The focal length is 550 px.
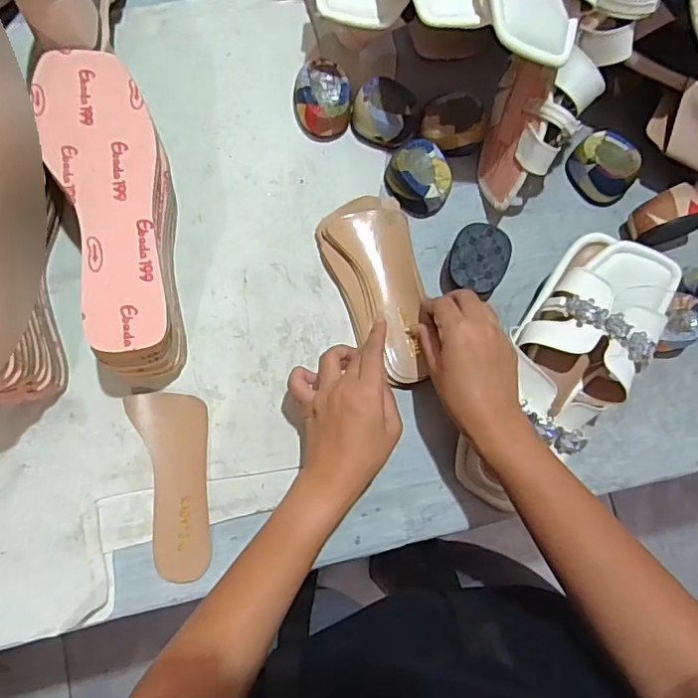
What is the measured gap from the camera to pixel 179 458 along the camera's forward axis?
18.39 inches

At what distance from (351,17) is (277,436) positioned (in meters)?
0.35

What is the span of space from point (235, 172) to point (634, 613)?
0.46 m

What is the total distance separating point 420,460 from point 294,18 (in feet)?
1.41

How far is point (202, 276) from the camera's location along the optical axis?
1.635 feet

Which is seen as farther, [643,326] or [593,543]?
[643,326]

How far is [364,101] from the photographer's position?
1.621 feet

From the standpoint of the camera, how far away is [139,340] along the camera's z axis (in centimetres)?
39.8

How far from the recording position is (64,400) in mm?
474

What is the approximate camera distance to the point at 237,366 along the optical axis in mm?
486

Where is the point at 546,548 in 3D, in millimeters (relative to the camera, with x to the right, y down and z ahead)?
(132, 133, 369)

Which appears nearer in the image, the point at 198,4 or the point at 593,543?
the point at 593,543

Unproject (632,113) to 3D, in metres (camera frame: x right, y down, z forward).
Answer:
(0.282, -0.233, 0.548)

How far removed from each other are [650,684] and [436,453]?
0.22 m

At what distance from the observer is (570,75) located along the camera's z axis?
1.386 ft

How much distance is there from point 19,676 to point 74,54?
3.895 feet

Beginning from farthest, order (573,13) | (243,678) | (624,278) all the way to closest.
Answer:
(624,278) > (573,13) > (243,678)

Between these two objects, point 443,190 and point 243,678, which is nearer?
point 243,678

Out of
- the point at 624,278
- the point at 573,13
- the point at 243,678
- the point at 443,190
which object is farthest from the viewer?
the point at 443,190

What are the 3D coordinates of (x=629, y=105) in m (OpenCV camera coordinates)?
(0.279, -0.241, 0.548)

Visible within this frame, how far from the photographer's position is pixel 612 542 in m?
0.35

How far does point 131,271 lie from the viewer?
40.4 centimetres

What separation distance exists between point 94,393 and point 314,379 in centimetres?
19.6
